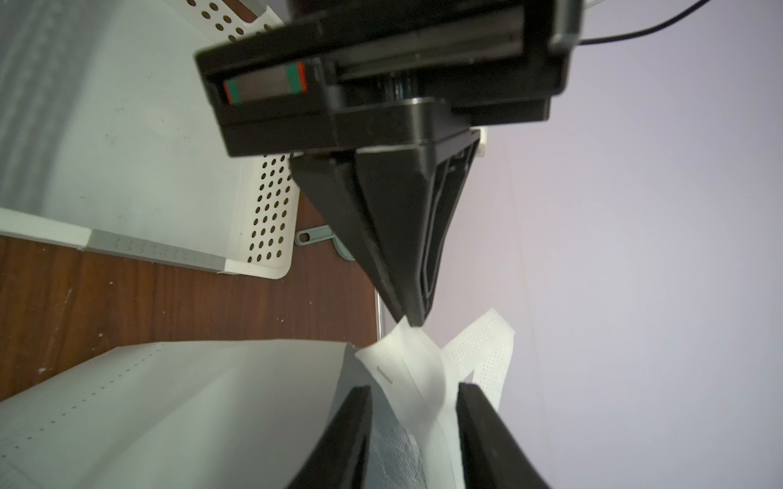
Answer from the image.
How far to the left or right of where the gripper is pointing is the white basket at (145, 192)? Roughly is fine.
Estimate: 26 cm left.
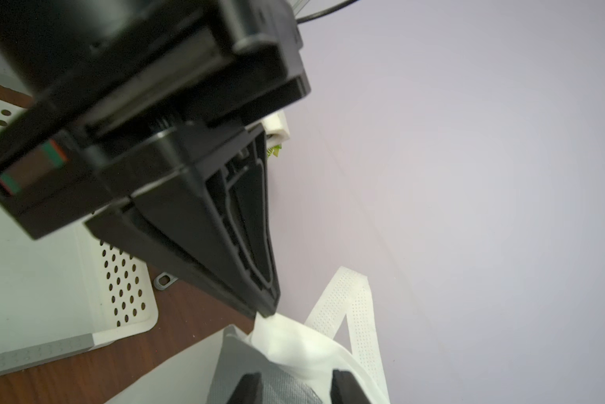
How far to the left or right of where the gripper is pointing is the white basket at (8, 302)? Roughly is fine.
Estimate: 29 cm left.
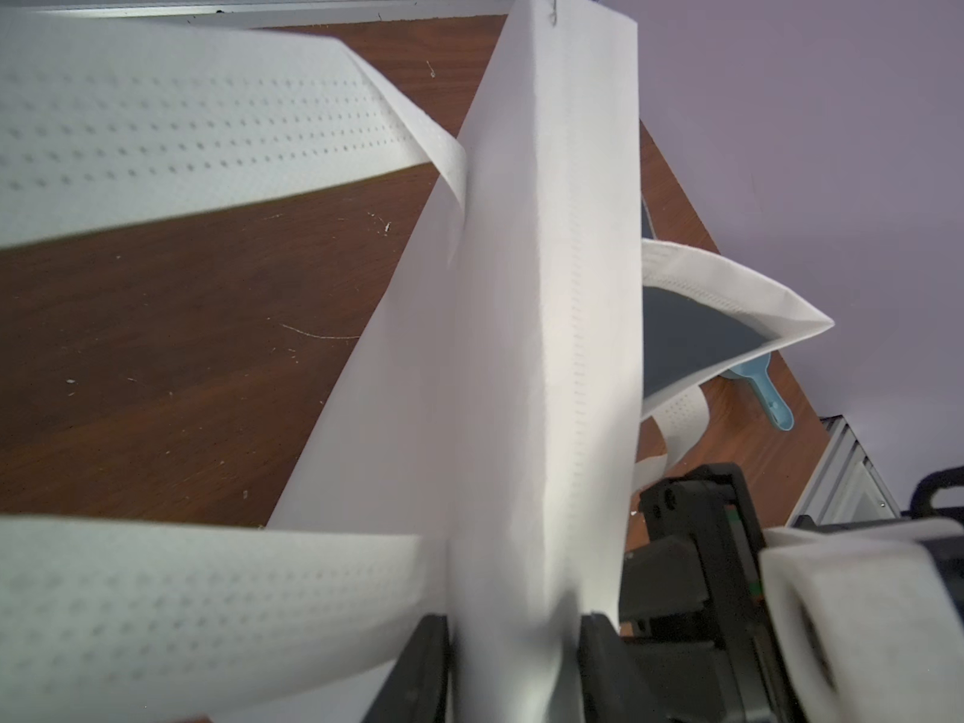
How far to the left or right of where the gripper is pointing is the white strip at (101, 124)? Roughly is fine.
Estimate: 6 cm left.
